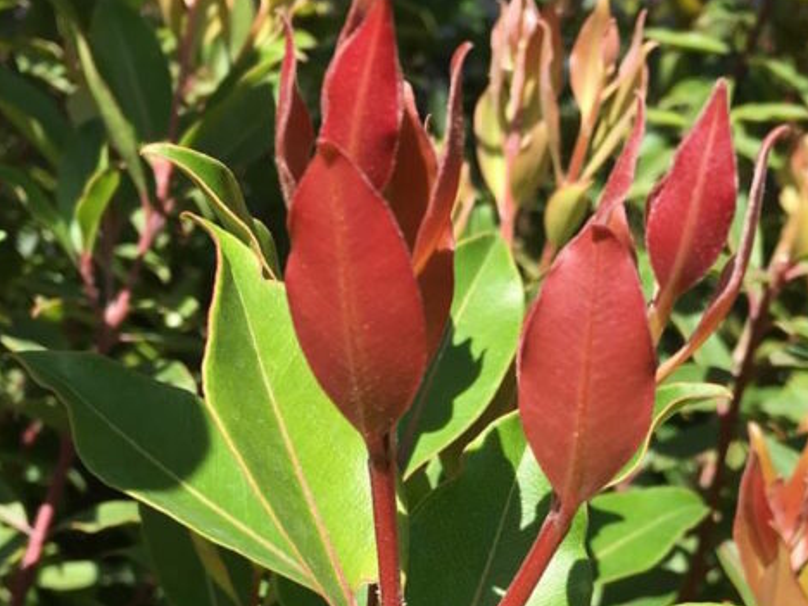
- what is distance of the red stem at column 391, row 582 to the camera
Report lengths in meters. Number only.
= 0.321
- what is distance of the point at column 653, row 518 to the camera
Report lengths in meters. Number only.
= 0.487
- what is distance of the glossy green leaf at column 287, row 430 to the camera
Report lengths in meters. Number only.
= 0.358
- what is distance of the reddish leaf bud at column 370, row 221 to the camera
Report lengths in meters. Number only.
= 0.285
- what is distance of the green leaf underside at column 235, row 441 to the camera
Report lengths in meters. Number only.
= 0.344
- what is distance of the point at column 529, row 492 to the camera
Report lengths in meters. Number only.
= 0.385
